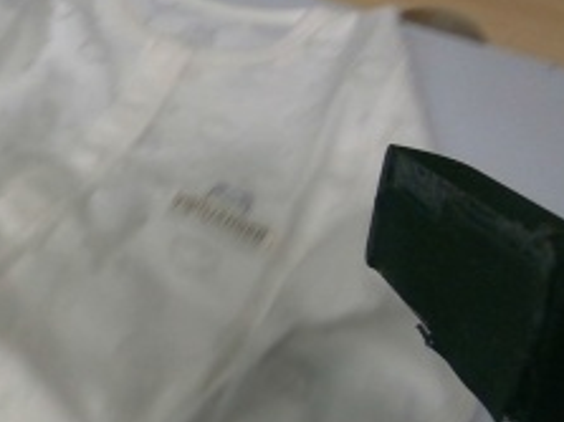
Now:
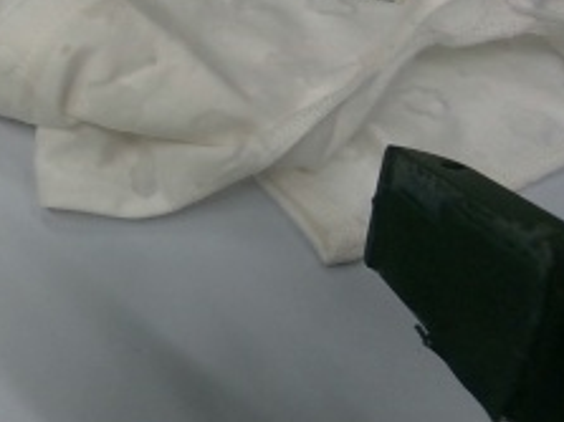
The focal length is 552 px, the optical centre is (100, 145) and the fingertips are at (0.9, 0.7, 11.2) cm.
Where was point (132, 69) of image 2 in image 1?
out of view
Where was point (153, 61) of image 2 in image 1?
out of view
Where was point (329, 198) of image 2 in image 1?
out of view
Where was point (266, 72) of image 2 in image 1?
[114, 372]
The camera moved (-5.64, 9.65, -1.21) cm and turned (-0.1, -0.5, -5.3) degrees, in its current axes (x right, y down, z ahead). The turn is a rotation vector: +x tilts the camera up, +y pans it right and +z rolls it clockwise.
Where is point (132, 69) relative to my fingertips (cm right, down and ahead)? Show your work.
Same point in image 1: out of view, so can't triangulate
Depth ≈ 17.9 cm
Right of the camera = (x − centre x) × depth / focal length = (132 − 100) × 17.9 / 552 = 1.0 cm
Down from the camera = (y − centre y) × depth / focal length = (69 − 145) × 17.9 / 552 = -2.5 cm
From the fingertips = (right, down, depth) − fingertips = (1.0, -2.5, 17.9) − (0.9, 0.7, 11.2) = (0.1, -3.2, 6.7) cm
If I closed now, would that point be between the fingertips? no
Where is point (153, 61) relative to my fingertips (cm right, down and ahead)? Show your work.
Same point in image 1: out of view, so can't triangulate
Depth ≈ 18.0 cm
Right of the camera = (x − centre x) × depth / focal length = (153 − 100) × 18.0 / 552 = 1.7 cm
Down from the camera = (y − centre y) × depth / focal length = (61 − 145) × 18.0 / 552 = -2.7 cm
From the fingertips = (right, down, depth) − fingertips = (1.7, -2.7, 18.0) − (0.9, 0.7, 11.2) = (0.8, -3.4, 6.8) cm
If I closed now, would that point be between the fingertips? no
